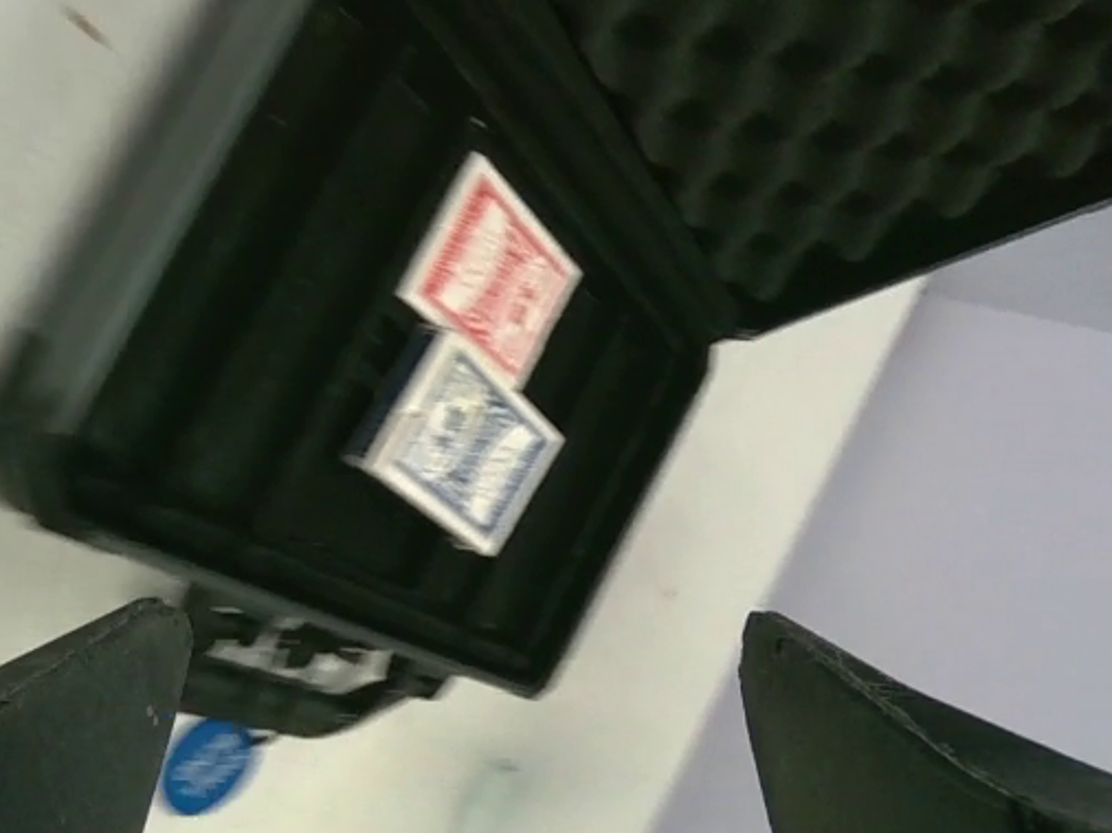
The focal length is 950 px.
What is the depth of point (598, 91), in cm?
36.6
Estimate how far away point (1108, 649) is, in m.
0.740
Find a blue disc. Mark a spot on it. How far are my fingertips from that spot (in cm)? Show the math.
Where the fingertips would meet: at (458, 628), depth ≈ 14.9 cm
Blue disc: at (207, 759), depth ≈ 40.7 cm
Forward = object depth - fingertip depth = 40.7 - 14.9 = 25.8 cm
Right of the fingertips ≈ -11.7 cm
Down from the fingertips ≈ 8.6 cm
Distance = √(forward² + right² + down²) = √(25.8² + (-11.7)² + 8.6²) = 29.6 cm
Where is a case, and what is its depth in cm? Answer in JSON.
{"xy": [772, 143], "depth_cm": 41.6}
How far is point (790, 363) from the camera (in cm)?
71.4
